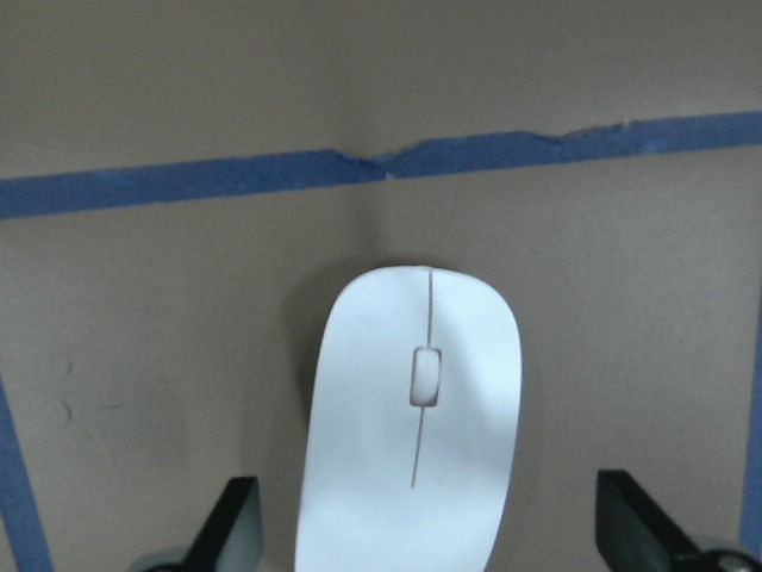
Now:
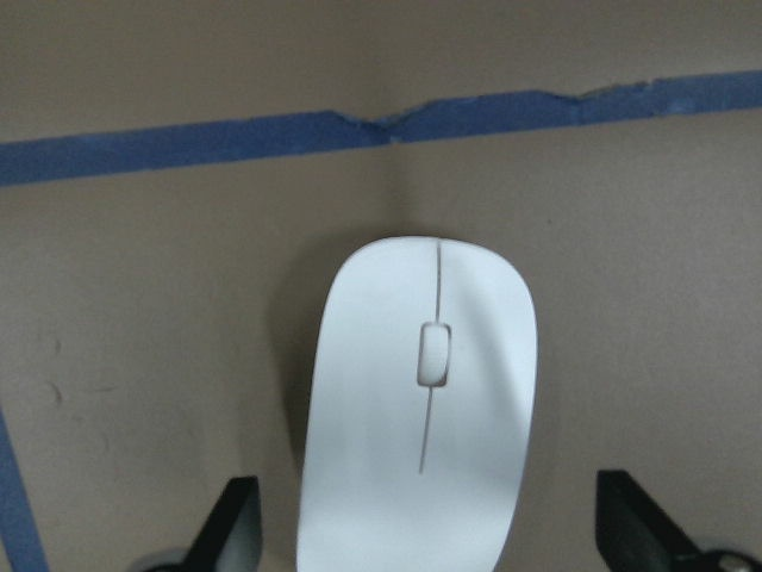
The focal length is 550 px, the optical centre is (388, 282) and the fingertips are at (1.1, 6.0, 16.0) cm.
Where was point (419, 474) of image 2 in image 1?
[411, 488]
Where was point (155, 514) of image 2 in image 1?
[159, 522]
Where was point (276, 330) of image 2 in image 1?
[278, 351]
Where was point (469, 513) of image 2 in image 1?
[458, 523]
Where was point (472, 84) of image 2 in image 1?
[461, 125]
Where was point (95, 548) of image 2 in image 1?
[101, 556]
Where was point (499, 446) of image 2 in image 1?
[486, 461]
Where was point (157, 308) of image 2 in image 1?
[165, 330]
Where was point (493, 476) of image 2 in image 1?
[481, 487]
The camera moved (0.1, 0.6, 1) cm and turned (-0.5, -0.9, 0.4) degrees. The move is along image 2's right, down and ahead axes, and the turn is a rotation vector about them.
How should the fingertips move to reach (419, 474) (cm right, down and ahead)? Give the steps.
Same point in image 1: (411, 488)
Lens distortion: small
With the camera's turn undone = (411, 488) rotated by (0.5, 0.9, -0.4) degrees = (421, 483)
Disparity in y = 483 - 474 = 9 px, too small to triangulate
Estimated depth ≈ 14.0 cm
Right of the camera = (x - centre x) * depth / focal length = (419 - 388) * 14.0 / 550 = 0.8 cm
Down from the camera = (y - centre y) * depth / focal length = (474 - 282) * 14.0 / 550 = 4.9 cm
Offset = (right, down, depth) - fingertips = (0.8, 4.9, 14.0) - (1.1, 6.0, 16.0) = (-0.3, -1.1, -2.0) cm
Is that point where the fingertips would close? maybe
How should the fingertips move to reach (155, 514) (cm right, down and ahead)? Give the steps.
Same point in image 1: (159, 522)
Lens distortion: small
With the camera's turn undone = (159, 522) rotated by (0.5, 0.9, -0.4) degrees = (172, 516)
Disparity in x = 172 - 155 = 17 px
Pixels from centre = 172 - 388 = -216 px
Depth = (focal length * move right - pixels from centre * move ahead) / disparity = (550 * 0.1 - (-216) * 1) / 17 = (55 - (-216)) / 17 = 271 / 17 = 15.9 cm
Right of the camera = (x - centre x) * depth / focal length = (155 - 388) * 15.9 / 550 = -6.7 cm
Down from the camera = (y - centre y) * depth / focal length = (514 - 282) * 15.9 / 550 = 6.7 cm
Offset = (right, down, depth) - fingertips = (-6.7, 6.7, 15.9) - (1.1, 6.0, 16.0) = (-7.8, 0.7, -0.1) cm
Is that point where the fingertips would close? no
